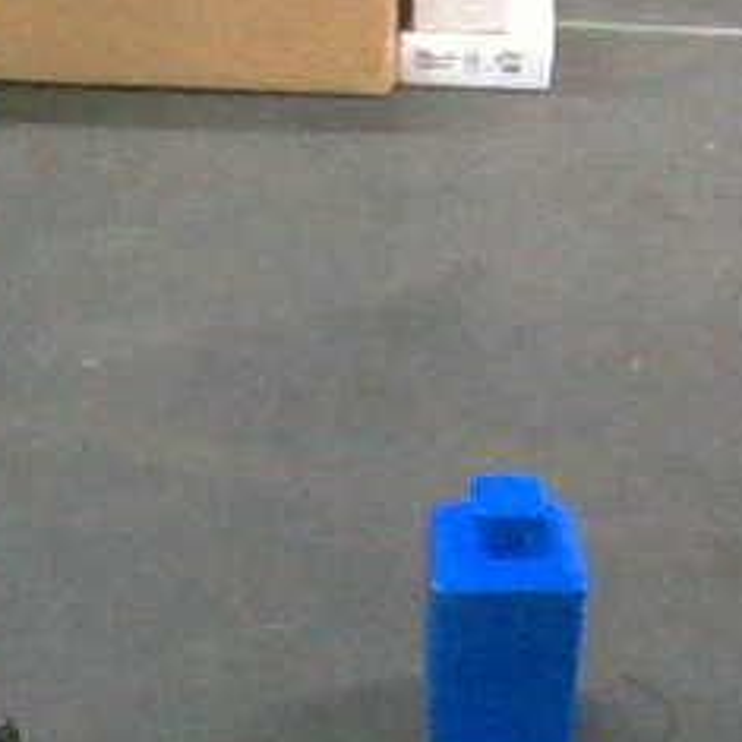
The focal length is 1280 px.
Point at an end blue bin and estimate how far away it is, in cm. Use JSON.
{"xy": [506, 610], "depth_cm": 37.6}
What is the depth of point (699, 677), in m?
0.45
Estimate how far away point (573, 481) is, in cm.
56.6
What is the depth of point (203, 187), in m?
0.91
